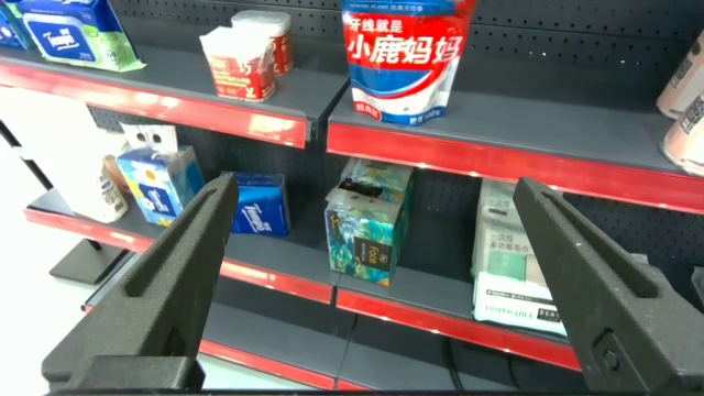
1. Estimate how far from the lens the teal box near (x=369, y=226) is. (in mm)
629 mm
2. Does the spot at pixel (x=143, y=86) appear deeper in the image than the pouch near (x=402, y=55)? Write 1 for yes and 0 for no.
1
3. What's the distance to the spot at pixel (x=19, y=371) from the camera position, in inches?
40.7 in
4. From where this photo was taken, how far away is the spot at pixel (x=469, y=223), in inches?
34.2 in
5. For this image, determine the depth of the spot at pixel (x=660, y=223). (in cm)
76.5 cm
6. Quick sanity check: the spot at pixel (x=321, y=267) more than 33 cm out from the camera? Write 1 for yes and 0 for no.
1
